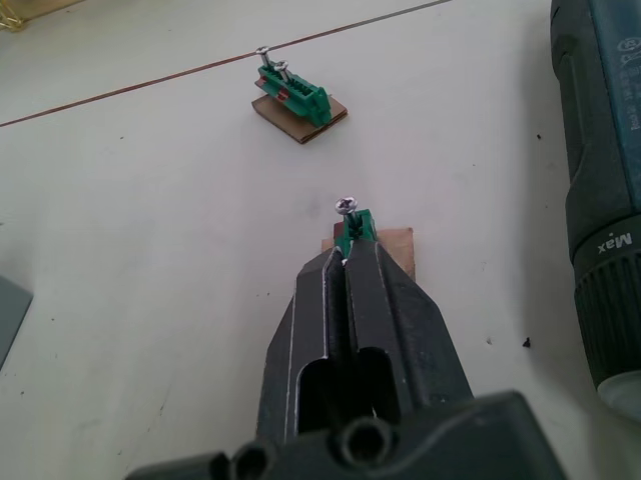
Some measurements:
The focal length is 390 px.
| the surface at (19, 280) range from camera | 0.153 metres |
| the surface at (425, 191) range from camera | 0.137 metres |
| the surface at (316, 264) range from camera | 0.095 metres |
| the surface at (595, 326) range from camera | 0.082 metres |
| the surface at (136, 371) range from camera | 0.111 metres |
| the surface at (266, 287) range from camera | 0.121 metres |
